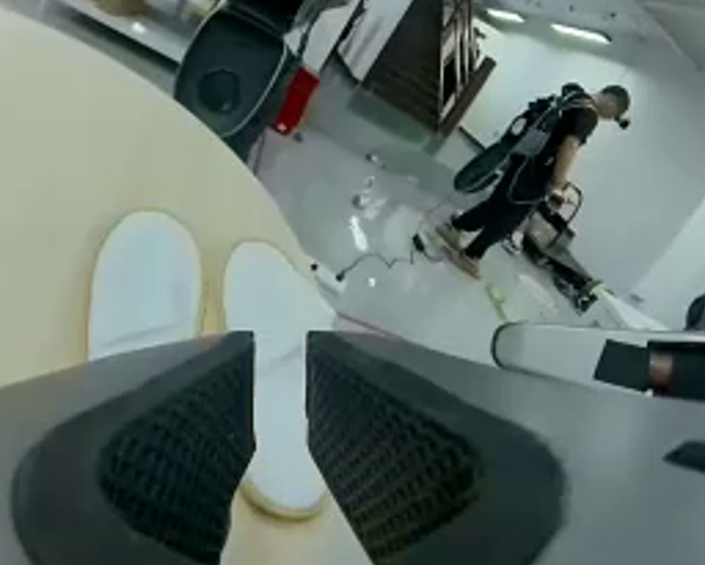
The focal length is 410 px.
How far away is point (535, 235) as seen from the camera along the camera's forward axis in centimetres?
564.1

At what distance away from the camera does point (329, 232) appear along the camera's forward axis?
114.49 inches

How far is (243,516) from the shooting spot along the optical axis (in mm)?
339

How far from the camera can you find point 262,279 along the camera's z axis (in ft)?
1.716

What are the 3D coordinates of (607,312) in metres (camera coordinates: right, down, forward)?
(1.013, 0.170, 1.665)

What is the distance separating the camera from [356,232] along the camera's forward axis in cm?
315.6

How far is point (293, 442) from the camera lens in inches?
15.52

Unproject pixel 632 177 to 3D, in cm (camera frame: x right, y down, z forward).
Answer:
(406.9, -123.2, 556.7)

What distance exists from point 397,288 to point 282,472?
261.2 centimetres

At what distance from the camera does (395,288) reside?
2.940 meters

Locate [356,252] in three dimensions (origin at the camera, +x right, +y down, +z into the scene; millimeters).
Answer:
(31, -205, 2962)

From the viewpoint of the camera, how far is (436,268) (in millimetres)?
3552

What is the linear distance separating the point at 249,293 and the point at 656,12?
6.245 m

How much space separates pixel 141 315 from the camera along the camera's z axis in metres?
0.389
